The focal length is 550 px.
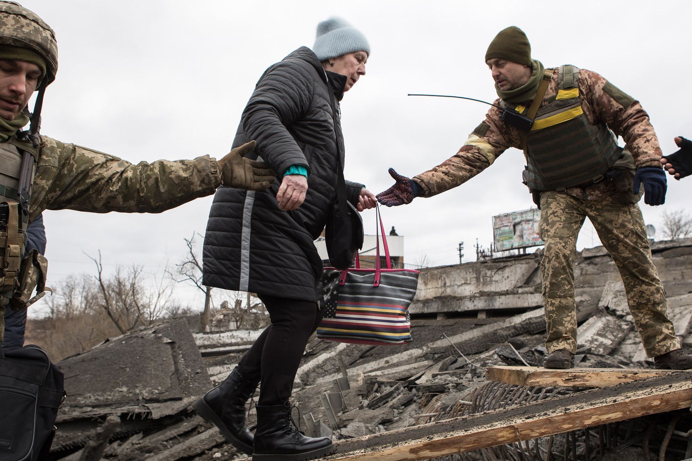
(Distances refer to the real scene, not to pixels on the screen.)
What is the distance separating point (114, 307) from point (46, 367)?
24057mm

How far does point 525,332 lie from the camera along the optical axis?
7146 millimetres

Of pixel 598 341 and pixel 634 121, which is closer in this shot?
pixel 634 121

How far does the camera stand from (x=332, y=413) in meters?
4.69

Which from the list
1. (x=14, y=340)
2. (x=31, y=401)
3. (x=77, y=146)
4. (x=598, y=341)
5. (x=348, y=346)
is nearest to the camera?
(x=31, y=401)

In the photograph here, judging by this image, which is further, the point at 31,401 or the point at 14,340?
the point at 14,340

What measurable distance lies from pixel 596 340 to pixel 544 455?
436 centimetres

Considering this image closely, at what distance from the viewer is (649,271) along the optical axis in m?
3.34

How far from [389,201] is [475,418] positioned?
4.81 ft

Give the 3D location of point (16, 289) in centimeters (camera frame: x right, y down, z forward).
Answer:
(-104, 19, 173)

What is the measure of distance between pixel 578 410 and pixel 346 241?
3.96 ft

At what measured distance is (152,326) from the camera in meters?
9.00

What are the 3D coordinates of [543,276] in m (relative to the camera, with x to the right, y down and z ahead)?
(1.26, 0.29, 3.49)

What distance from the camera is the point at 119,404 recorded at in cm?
632

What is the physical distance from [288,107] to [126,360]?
239 inches

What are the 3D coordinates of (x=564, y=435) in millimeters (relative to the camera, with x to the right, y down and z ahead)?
(1056, 991, 2641)

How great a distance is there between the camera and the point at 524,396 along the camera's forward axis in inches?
119

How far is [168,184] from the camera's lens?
6.76ft

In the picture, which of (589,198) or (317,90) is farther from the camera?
(589,198)

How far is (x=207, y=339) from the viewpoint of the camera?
945cm

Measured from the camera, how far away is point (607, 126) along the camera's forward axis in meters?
3.53

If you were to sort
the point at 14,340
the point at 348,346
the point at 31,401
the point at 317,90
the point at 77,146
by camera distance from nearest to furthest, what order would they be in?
the point at 31,401, the point at 77,146, the point at 317,90, the point at 14,340, the point at 348,346

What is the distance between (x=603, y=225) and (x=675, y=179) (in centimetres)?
51
